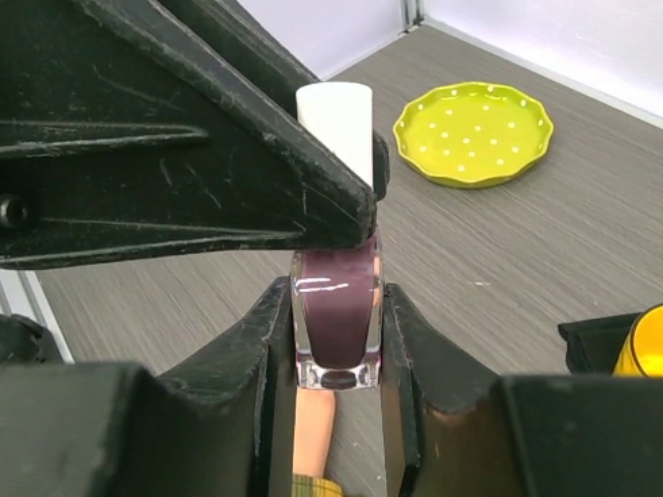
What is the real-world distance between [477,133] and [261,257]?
1.035 feet

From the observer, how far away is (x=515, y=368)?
0.48 meters

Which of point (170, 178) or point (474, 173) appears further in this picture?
point (474, 173)

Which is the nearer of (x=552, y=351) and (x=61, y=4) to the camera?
(x=61, y=4)

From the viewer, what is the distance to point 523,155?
0.63 meters

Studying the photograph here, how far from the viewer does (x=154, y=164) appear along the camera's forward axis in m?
0.10

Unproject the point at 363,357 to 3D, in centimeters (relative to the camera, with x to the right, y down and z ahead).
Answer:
(0.7, 2.4, 11.6)

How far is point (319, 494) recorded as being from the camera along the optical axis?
409 millimetres

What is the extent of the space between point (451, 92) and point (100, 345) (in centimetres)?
53.9

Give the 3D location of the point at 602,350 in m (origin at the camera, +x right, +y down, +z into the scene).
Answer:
(0.238, 0.090, 0.456)

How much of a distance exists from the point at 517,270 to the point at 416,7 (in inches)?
22.91

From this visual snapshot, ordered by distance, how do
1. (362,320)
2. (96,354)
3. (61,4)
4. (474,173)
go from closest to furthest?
1. (61,4)
2. (362,320)
3. (96,354)
4. (474,173)

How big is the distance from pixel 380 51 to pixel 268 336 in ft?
2.68

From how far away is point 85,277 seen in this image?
2.132 feet

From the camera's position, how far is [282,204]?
0.10 metres

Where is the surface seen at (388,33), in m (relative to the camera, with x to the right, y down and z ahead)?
(0.102, -0.387, 0.932)

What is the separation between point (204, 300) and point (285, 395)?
0.51 metres

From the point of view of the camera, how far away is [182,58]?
0.09 m

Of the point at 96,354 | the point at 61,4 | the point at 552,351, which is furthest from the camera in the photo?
the point at 96,354

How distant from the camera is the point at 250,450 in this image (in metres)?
0.07

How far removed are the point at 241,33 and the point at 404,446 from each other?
0.297 feet

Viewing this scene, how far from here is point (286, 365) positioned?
105 mm

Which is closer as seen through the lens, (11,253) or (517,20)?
(11,253)
